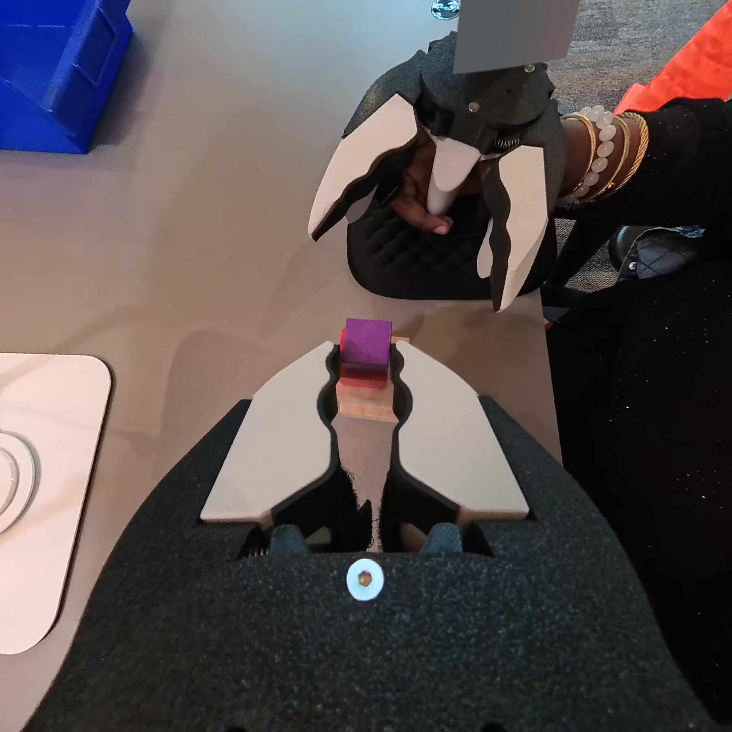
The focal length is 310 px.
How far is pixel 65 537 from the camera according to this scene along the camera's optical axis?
242 millimetres

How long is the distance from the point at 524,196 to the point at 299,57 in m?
0.36

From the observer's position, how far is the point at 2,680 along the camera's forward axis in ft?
0.74

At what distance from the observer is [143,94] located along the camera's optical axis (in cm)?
35.0

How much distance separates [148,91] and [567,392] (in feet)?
1.84

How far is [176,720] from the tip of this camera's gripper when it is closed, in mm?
121

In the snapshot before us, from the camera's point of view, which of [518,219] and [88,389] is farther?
[88,389]

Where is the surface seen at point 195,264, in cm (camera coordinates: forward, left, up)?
(29.7, 16.6, 9.8)

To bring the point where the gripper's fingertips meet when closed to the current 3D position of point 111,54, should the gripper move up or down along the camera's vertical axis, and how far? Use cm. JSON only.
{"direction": "up", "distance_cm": 33.6}

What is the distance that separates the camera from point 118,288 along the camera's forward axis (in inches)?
11.64

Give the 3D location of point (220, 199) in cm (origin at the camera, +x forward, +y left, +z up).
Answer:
(31.3, 14.9, 16.9)

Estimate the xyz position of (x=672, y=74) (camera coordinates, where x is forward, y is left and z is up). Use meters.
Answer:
(0.927, -0.925, 0.879)

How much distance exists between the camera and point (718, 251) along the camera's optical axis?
30.9 cm

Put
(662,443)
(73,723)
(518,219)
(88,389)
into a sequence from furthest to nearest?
(88,389)
(662,443)
(518,219)
(73,723)

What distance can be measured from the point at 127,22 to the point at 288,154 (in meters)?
0.27

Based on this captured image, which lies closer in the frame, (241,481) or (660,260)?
(241,481)

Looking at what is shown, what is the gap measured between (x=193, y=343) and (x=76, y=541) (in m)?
0.18

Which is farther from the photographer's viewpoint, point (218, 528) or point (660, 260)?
point (660, 260)

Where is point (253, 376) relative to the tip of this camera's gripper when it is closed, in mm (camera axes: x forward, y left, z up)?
(125, 99, -18)

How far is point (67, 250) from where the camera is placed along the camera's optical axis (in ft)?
1.01

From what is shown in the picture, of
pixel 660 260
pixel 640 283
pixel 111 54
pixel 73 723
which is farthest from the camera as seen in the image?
pixel 660 260

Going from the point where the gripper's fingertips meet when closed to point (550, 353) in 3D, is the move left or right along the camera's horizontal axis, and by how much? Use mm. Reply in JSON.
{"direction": "right", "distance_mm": 202}

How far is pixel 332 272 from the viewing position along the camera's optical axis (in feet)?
0.94

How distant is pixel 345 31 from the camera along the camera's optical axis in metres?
0.36

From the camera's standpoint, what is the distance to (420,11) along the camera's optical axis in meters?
0.36

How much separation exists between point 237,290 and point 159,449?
0.505ft

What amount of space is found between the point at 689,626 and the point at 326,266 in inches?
15.44
